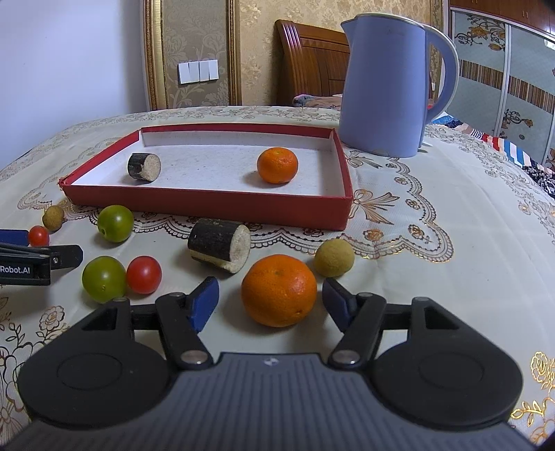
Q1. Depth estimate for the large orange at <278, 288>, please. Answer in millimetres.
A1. ~133 millimetres

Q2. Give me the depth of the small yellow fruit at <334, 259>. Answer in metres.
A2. ~0.169 metres

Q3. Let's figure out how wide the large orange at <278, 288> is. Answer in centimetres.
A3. ~4.2 centimetres

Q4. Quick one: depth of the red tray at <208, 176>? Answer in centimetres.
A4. ~30.2 centimetres

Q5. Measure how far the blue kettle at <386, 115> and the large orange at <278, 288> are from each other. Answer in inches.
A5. ~13.4 inches

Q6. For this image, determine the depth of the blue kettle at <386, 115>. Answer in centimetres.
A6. ~34.7 centimetres

